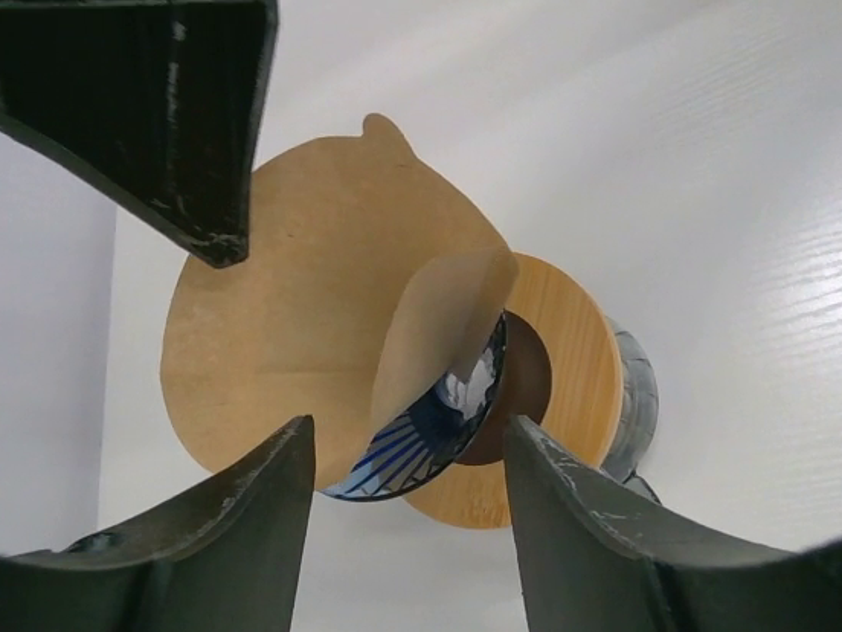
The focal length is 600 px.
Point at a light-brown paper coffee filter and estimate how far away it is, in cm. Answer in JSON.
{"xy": [276, 345], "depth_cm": 18.4}
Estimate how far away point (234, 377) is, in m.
0.182
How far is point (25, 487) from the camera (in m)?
0.518
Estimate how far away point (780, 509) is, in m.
0.276
